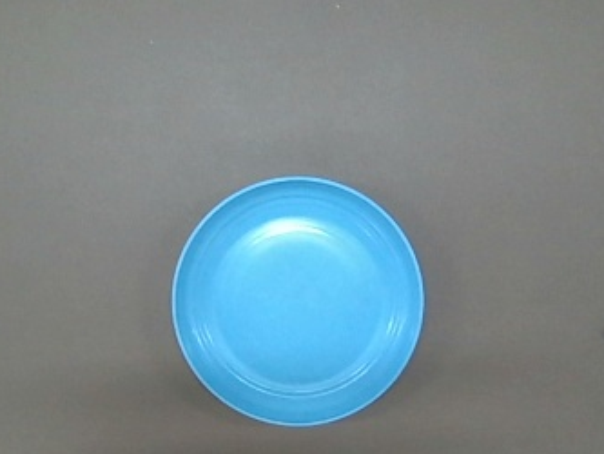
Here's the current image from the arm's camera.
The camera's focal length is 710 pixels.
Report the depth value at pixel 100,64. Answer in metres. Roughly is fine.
0.57
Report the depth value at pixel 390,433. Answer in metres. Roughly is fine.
0.58
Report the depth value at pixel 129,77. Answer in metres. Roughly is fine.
0.57
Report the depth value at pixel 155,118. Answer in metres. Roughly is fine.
0.57
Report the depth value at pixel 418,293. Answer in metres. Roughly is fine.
0.55
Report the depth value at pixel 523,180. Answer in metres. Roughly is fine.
0.58
